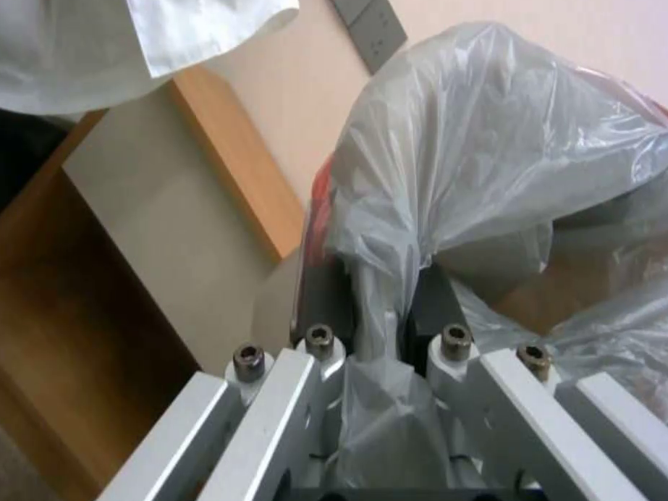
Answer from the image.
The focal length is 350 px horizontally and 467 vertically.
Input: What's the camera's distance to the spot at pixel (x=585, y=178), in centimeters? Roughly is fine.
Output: approximately 12 centimeters
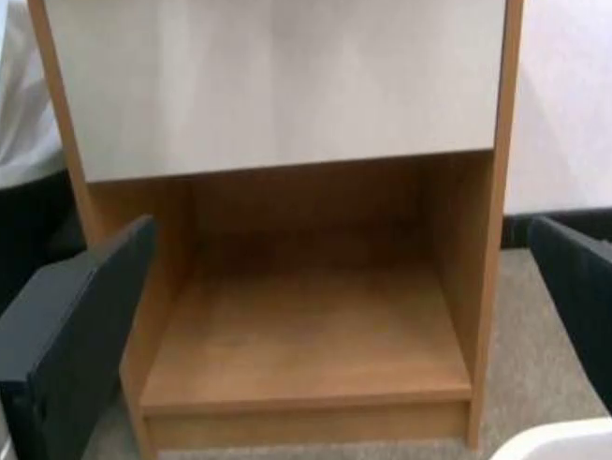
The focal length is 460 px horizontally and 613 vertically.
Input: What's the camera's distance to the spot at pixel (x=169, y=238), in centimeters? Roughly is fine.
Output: approximately 63 centimeters
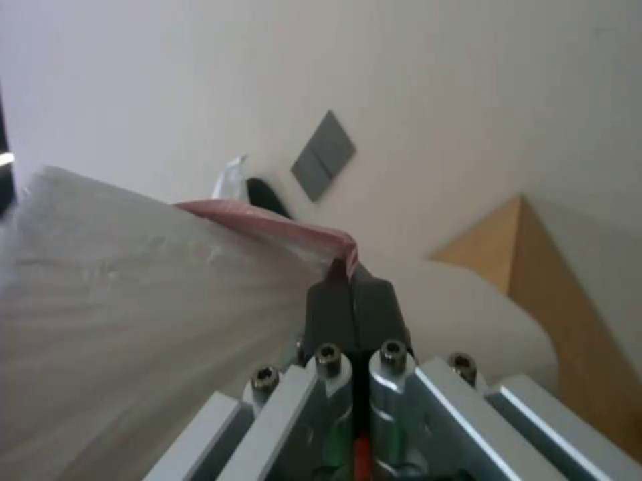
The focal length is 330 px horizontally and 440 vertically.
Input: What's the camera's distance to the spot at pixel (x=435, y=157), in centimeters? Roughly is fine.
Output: approximately 63 centimeters
